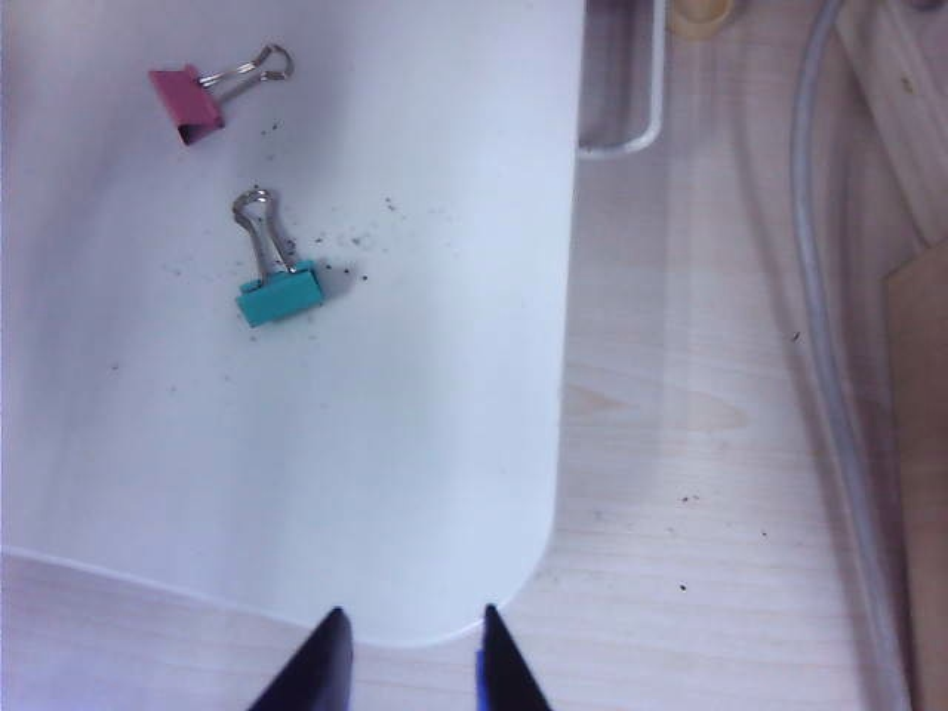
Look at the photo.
The off-center distance of the pink clip near (x=188, y=102) from the gripper centerline is 9.9 cm to the left.
The side offset from the fingertips to the teal clip near (x=277, y=295) works out to 6.0 cm to the left.
In the end effector's frame, the pink clip near (x=188, y=102)'s up/down displacement from the approach line is 3.2 cm up.
